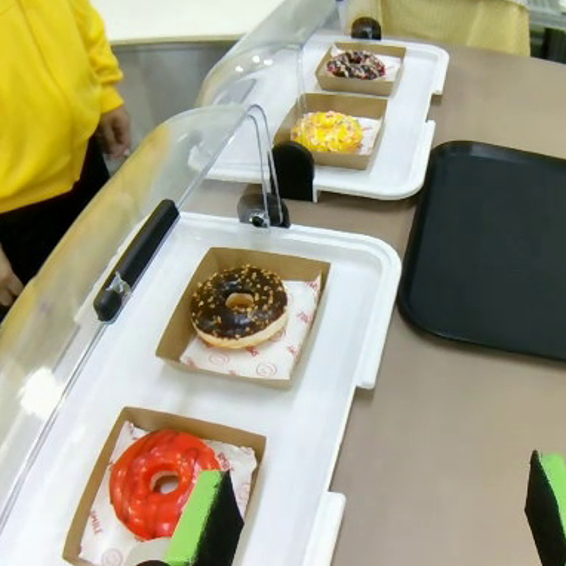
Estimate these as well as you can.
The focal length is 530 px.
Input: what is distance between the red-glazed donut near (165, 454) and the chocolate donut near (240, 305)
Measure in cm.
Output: 16.0
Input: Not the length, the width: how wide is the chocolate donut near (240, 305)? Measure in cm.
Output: 9.4
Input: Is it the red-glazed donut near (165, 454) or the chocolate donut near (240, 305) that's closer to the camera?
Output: red-glazed donut
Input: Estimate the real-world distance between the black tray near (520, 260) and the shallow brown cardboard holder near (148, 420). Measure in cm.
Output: 42.4
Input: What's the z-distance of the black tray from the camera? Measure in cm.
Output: 58.0
